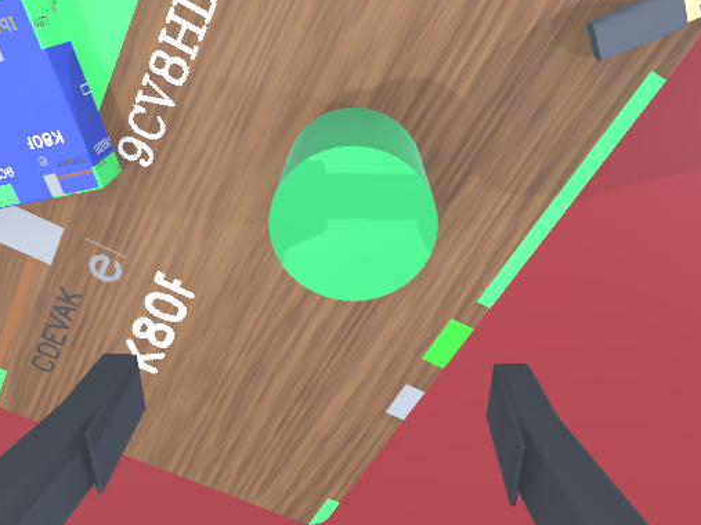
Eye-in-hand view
Estimate the distance between the camera and the spot at pixel (136, 438). Report lengths in centimetres. A rough figure will do. Say it as you would aloud.

thirty-two centimetres

which is nearer, the spot at pixel (416, 504) or the plug at pixel (640, 24)

the plug at pixel (640, 24)

Is the spot at pixel (390, 387) further away from the camera than the cylinder at pixel (353, 207)? Write 1 for yes and 0 for no.

1

The spot at pixel (425, 111) is how far from the camera? Report lengths in centimetres. A rough figure will do. Say it as you would aloud.

twenty-four centimetres

distance from camera to the spot at pixel (232, 97)? Report lengths in centimetres. A rough figure will do. Say it as you would aloud.

twenty-four centimetres

camera to the spot at pixel (219, 73) distance pls
Report lengths in centimetres. A rough figure will do. Say it as you would aloud.

twenty-three centimetres

Depth to the spot at pixel (643, 43), please. Report lengths in centimetres. A rough figure will do. Say it as you would aloud.

twenty-two centimetres

